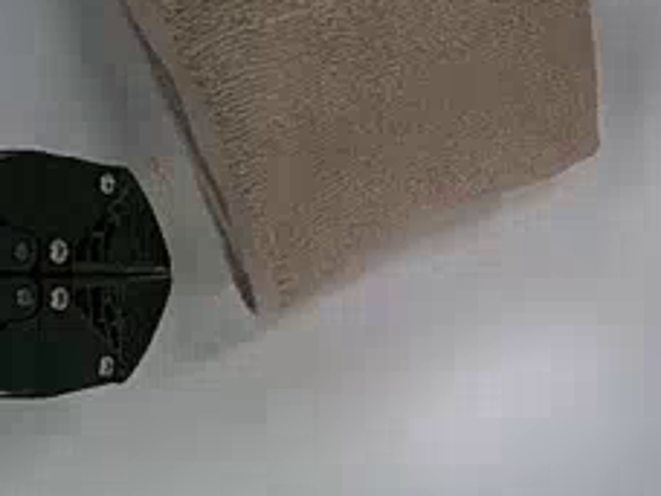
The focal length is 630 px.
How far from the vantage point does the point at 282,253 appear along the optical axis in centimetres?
23.8

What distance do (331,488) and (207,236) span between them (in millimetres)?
128

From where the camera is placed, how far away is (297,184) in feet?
0.770

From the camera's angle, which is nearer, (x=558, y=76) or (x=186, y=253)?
(x=186, y=253)

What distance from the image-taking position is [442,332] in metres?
0.306

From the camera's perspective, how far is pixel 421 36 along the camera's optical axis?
0.249m

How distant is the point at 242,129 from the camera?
0.220 meters

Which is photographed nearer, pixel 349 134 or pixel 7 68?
pixel 7 68

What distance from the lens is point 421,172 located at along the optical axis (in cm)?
26.2

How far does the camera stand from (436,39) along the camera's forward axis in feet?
0.827

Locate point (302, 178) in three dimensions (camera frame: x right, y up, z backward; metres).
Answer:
(-0.010, 0.026, -0.236)

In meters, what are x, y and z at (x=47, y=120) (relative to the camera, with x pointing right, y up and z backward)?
(-0.093, 0.042, -0.216)

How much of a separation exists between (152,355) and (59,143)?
82mm

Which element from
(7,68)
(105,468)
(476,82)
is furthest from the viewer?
(476,82)

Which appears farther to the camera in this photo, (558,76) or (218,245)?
(558,76)

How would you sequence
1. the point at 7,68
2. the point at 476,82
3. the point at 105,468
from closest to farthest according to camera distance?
the point at 7,68 → the point at 105,468 → the point at 476,82

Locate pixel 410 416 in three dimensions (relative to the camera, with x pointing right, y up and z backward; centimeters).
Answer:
(3.9, -8.2, -30.1)

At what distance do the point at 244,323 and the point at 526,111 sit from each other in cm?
15.6

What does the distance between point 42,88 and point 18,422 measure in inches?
4.44

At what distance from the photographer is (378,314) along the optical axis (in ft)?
0.944

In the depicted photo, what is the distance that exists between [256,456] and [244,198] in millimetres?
112

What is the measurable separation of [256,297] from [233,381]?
43 mm

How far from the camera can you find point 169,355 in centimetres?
24.4
